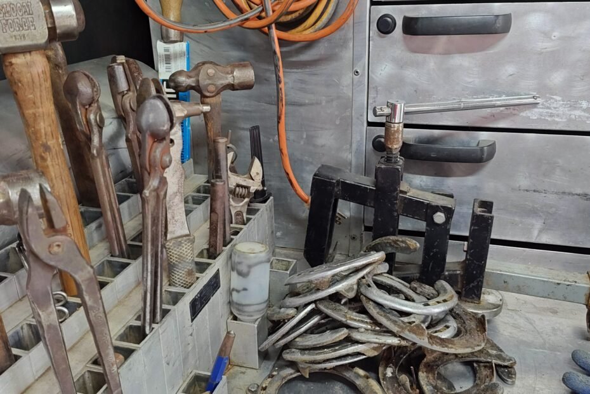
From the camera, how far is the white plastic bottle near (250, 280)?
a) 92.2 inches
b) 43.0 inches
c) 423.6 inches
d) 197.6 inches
b)
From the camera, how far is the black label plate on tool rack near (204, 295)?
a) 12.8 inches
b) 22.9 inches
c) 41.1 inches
c)
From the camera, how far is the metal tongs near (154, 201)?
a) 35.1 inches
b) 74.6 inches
a)
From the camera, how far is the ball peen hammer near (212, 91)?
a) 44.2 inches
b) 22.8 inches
a)
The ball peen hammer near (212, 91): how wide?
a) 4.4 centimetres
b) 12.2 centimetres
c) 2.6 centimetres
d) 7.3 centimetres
b)
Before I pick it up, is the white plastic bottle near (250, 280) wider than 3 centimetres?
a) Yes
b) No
a)
